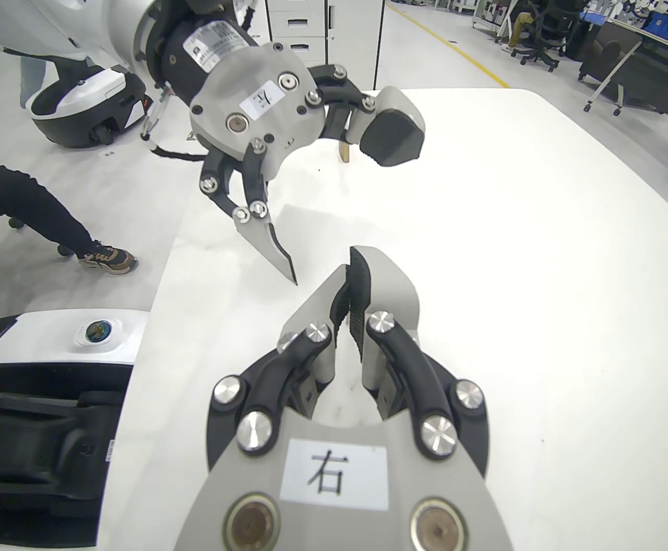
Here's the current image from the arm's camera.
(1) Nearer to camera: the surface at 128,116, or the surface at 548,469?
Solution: The surface at 548,469.
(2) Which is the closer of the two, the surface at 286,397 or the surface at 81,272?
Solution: The surface at 286,397.
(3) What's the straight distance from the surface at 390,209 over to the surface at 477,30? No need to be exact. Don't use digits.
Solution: Five hundred fifty-nine centimetres.
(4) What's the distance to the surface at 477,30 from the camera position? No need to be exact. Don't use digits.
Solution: Three hundred eighty-seven centimetres.
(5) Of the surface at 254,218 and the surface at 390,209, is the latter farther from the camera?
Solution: Yes.
